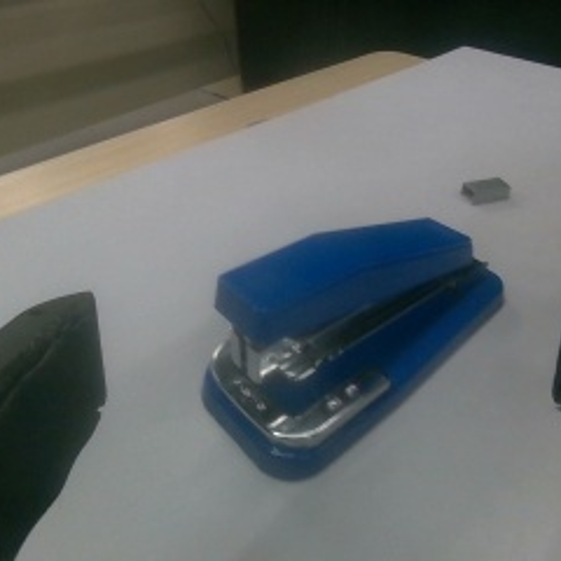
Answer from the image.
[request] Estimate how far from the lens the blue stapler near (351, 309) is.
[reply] 16.6 cm
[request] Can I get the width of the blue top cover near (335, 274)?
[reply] 2.8 cm
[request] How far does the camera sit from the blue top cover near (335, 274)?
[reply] 15.7 cm
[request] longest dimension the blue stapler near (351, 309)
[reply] 11.6 cm
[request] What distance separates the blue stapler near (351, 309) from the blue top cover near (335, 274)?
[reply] 1.6 cm
